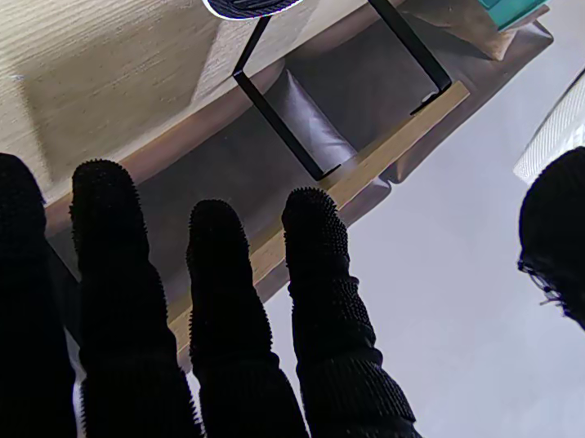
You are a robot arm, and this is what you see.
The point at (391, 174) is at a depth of 58.3 cm.
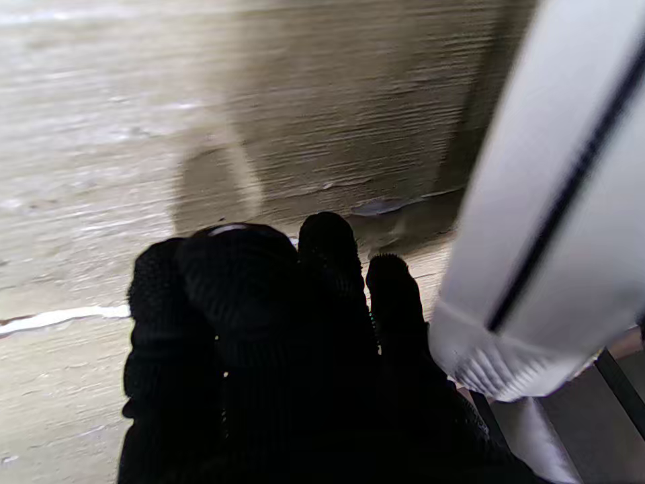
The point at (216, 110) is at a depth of 8.7 cm.
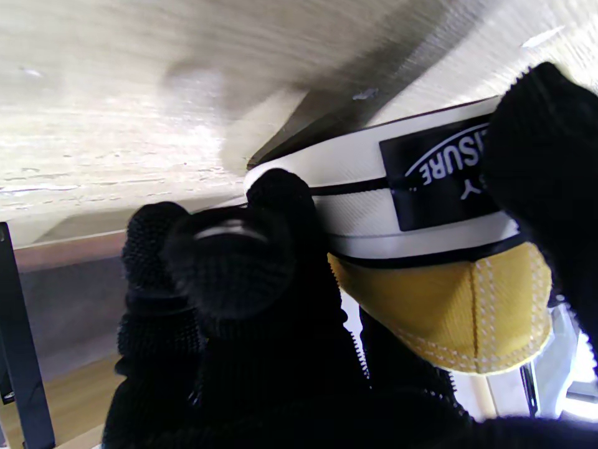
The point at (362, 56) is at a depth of 9.6 cm.
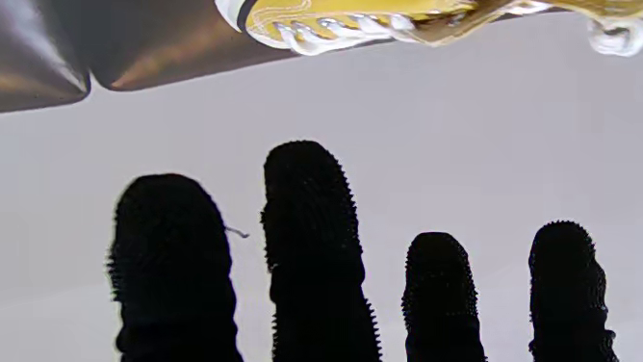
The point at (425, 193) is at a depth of 40.0 cm.
